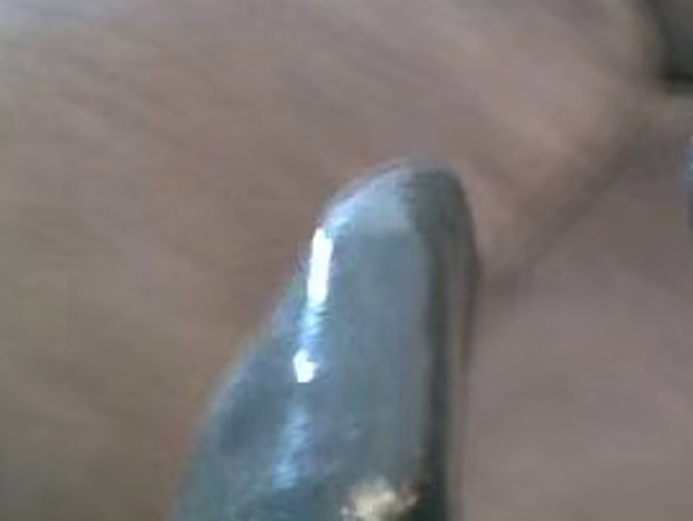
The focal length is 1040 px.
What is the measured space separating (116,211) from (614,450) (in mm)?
186

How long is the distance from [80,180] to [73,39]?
0.207ft

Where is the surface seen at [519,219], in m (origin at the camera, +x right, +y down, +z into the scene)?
(0.076, -0.019, 0.447)

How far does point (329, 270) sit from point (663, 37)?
62.3 centimetres

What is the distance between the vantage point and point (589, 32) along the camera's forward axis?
0.566 meters

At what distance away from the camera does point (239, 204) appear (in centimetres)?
32.3

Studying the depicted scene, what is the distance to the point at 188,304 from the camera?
0.972ft

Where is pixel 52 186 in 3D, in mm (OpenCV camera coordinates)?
(-81, -21, 297)

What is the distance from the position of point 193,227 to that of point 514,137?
19.4 cm

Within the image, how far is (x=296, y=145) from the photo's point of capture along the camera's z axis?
35.1cm

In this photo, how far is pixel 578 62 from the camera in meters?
0.539

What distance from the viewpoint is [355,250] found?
7.3 centimetres

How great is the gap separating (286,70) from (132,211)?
97mm

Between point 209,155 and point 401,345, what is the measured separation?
0.888 feet

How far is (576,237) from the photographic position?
47.0 centimetres

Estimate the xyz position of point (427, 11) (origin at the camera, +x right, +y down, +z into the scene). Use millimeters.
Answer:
(36, -112, 454)

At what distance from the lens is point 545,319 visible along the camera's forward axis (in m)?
0.415

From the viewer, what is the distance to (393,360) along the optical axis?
63mm
